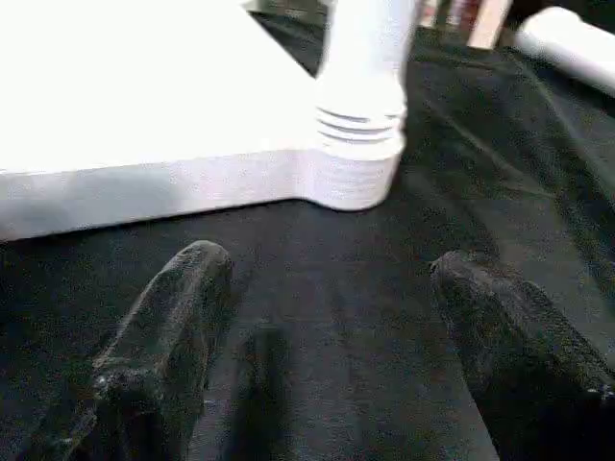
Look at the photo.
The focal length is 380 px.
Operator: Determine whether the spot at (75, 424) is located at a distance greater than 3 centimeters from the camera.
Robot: yes
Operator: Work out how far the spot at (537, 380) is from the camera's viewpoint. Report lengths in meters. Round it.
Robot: Close to 0.06 meters.
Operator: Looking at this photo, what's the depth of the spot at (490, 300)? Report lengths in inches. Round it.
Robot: Looks like 3 inches.
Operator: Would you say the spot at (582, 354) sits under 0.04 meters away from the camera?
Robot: no
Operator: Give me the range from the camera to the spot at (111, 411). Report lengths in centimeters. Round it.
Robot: Depth: 5 centimeters.
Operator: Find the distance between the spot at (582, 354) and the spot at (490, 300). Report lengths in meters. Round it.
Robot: 0.02 meters
